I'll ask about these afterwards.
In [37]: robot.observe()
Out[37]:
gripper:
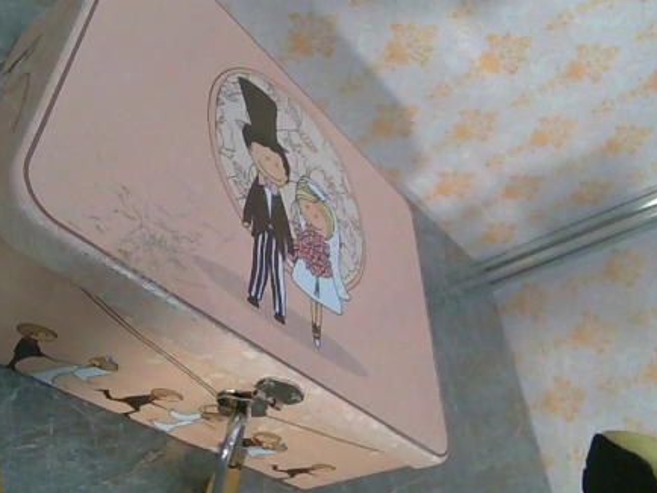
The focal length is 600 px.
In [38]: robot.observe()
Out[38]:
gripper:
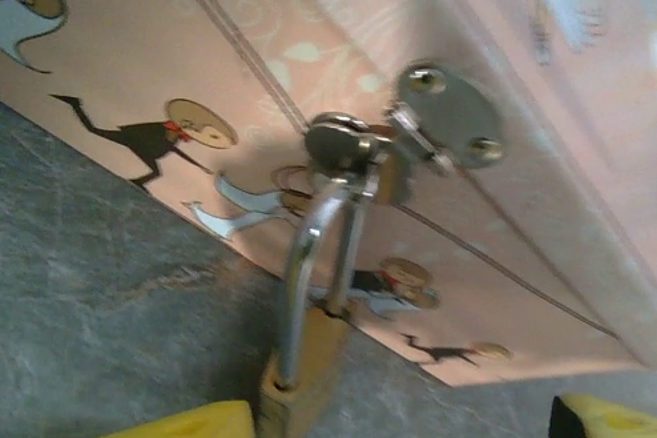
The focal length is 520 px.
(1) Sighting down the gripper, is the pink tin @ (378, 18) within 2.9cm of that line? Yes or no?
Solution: No.
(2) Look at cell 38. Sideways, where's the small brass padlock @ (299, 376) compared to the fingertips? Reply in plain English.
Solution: 2.2cm left, approximately.
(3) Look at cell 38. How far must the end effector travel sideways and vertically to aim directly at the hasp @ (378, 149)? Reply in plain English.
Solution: 0.4cm left and 4.6cm up.
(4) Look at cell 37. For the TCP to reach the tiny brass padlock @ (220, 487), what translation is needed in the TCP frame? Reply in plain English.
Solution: Should be 2.7cm left, 12.0cm down and 10.3cm forward.
